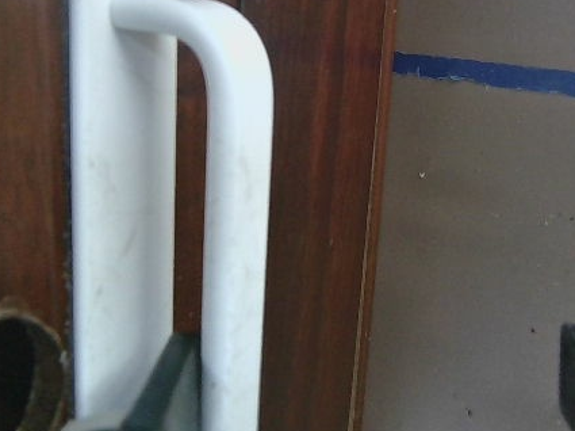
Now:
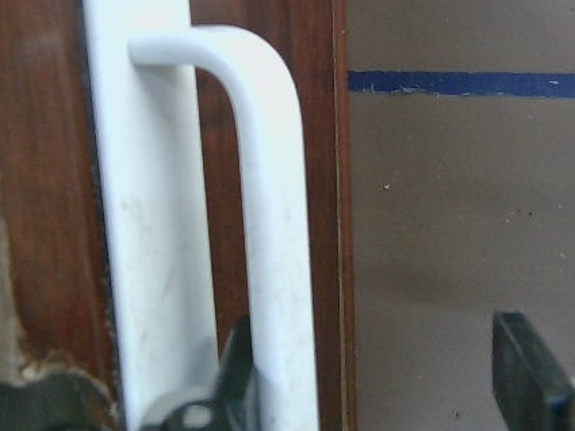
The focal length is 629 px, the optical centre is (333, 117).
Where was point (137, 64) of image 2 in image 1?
moved
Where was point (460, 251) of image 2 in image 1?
[492, 249]
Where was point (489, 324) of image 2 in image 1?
[513, 325]
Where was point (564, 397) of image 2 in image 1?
on the gripper
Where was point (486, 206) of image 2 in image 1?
[525, 206]
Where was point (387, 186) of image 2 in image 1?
[422, 175]
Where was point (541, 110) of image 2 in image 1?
out of view
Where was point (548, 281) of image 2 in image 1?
out of view
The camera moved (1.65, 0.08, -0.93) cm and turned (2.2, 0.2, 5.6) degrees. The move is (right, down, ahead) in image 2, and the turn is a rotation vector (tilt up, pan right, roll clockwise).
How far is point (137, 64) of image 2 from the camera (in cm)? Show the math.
Same point in image 1: it moved, so can't triangulate
Estimated depth ≈ 14.8 cm
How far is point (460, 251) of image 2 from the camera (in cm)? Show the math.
Same point in image 1: (492, 249)
Lens distortion: small
With the camera's turn undone = (492, 249) rotated by (-2.2, -0.2, -5.6) degrees = (504, 258)
Disparity in x = 504 − 460 = 44 px
Pixels from centre = 504 − 333 = 171 px
Depth = (focal length × move right − pixels from centre × move ahead) / disparity = (629 × 1.65 − 171 × (-0.93)) / 44 = (1037.85 − (-159.03)) / 44 = 1196.88 / 44 = 27.2 cm
